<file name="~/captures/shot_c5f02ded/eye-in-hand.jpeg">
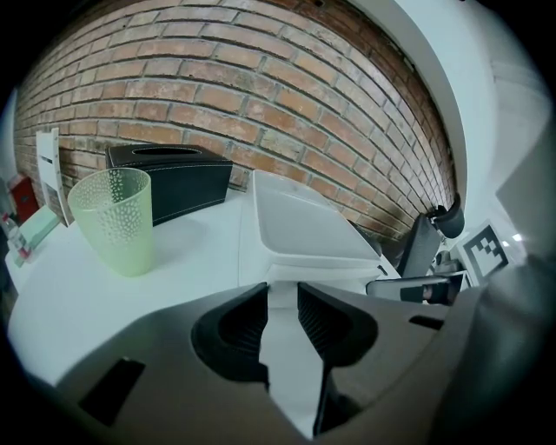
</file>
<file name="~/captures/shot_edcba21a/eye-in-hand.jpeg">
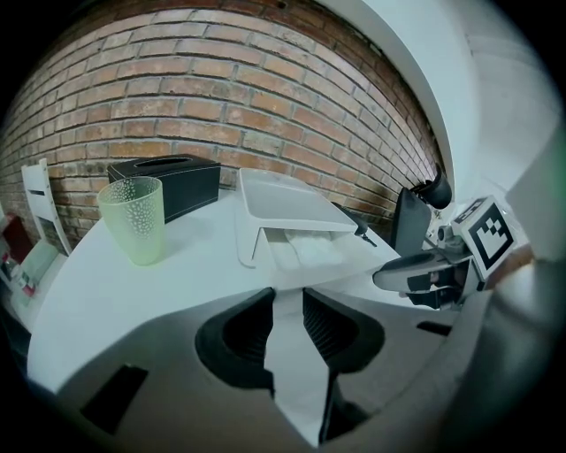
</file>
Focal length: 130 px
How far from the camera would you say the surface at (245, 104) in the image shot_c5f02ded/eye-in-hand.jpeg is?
0.24m
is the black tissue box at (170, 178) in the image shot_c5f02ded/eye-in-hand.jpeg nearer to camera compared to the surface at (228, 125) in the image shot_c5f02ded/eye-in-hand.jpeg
Yep
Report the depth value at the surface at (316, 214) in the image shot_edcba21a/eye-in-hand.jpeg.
0.21m
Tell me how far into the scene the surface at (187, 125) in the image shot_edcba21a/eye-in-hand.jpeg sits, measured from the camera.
0.25m
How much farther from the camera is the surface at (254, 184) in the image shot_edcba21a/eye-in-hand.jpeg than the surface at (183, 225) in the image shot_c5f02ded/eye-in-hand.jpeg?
0.06m
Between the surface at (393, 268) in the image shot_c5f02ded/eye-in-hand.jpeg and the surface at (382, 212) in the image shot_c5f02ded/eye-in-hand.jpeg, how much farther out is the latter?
0.17m
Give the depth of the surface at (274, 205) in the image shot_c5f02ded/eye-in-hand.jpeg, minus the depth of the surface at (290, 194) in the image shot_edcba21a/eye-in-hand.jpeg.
-0.08m
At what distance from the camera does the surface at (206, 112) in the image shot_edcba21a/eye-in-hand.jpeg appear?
0.25m
